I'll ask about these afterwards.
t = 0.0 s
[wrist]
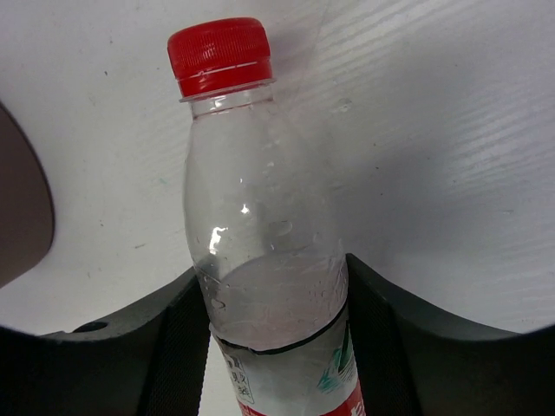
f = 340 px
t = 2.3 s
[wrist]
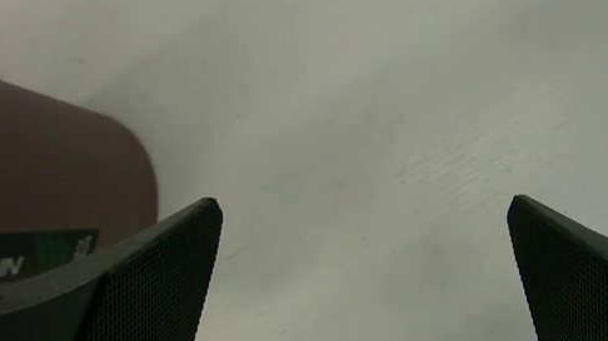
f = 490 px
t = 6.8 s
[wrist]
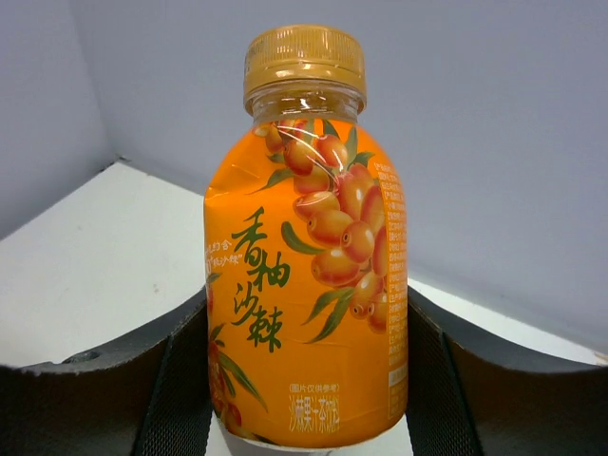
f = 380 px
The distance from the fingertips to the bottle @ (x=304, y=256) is 6.2 cm.
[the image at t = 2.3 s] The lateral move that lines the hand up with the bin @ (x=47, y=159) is 18.1 cm left.
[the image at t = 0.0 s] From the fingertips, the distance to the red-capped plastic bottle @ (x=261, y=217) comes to 5.4 cm.
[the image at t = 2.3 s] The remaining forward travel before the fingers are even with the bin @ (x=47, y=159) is 8.7 cm.
